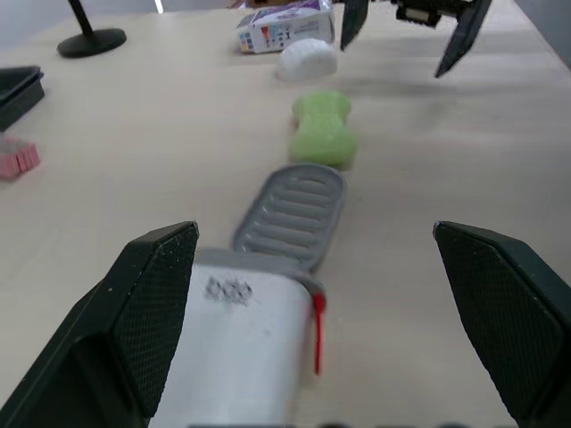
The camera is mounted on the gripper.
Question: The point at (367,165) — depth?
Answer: Approximately 273 millimeters.

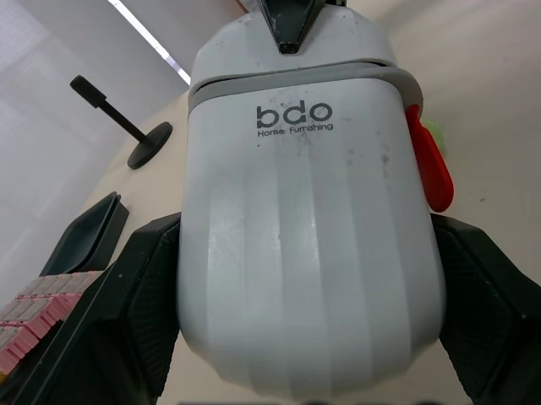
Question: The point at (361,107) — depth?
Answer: Approximately 82 millimeters.

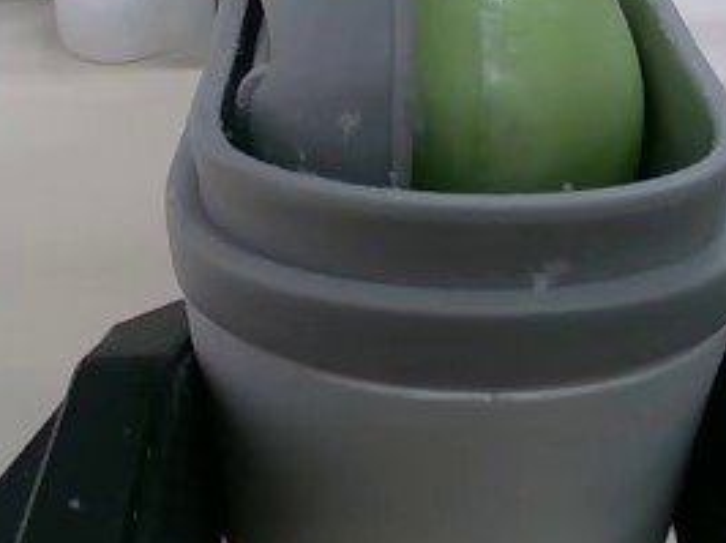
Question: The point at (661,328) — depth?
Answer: Approximately 68 millimeters.

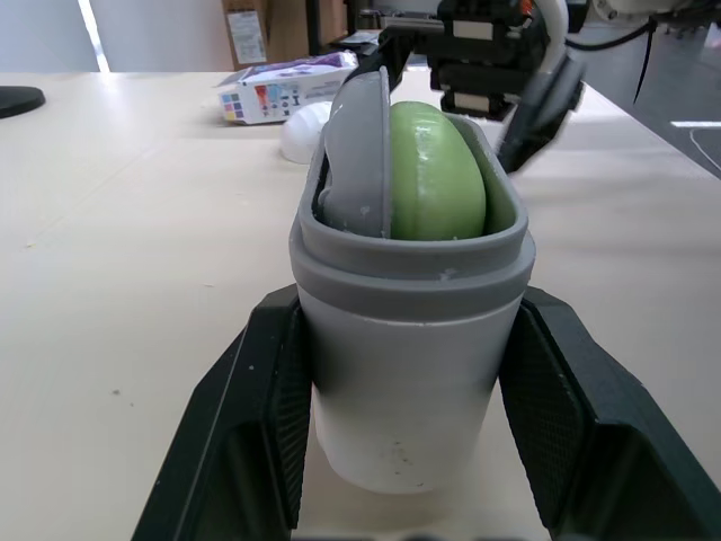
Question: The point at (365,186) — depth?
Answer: Approximately 72 millimeters.

